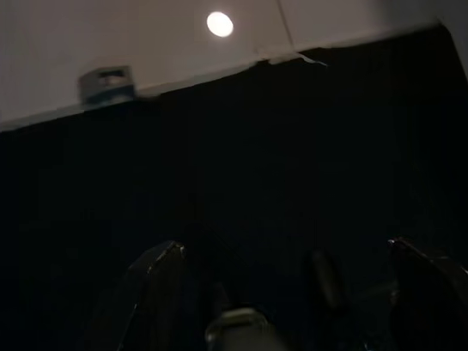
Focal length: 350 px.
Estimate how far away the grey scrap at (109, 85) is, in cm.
64.4
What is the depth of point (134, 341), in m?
0.072
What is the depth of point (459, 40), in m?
0.867
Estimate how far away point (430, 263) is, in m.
0.088
